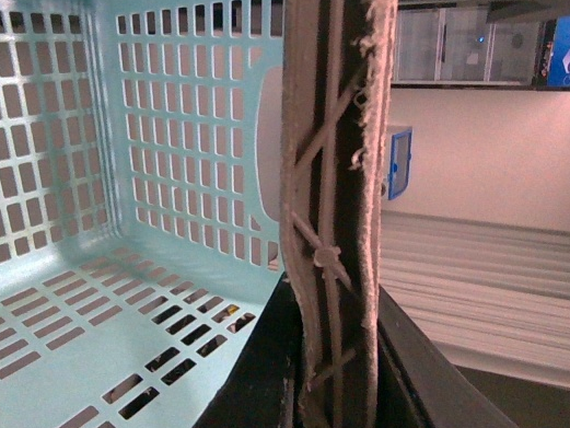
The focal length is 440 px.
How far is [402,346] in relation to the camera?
72mm

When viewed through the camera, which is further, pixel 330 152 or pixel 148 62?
pixel 148 62

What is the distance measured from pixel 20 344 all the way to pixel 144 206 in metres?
0.140

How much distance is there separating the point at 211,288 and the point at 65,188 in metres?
0.141

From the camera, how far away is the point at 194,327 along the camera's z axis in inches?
11.68

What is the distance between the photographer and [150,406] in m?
0.245

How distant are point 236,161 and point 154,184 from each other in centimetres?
9.3

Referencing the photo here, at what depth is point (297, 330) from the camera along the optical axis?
3.00 inches

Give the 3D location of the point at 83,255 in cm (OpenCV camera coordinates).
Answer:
(-16.7, 3.4, 35.7)

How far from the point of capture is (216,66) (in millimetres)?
281

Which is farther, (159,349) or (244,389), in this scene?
(159,349)

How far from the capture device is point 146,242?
14.63 inches

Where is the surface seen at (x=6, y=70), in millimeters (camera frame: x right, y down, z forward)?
(-188, -96, 280)

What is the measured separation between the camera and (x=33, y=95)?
29.7 centimetres

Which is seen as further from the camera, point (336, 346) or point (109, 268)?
point (109, 268)

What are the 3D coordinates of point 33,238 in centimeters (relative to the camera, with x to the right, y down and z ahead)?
(-19.3, 1.8, 32.7)

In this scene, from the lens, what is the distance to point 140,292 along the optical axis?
0.323 m

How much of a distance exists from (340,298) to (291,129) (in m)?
0.029

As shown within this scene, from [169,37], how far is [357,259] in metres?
0.269

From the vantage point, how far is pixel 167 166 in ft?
1.086
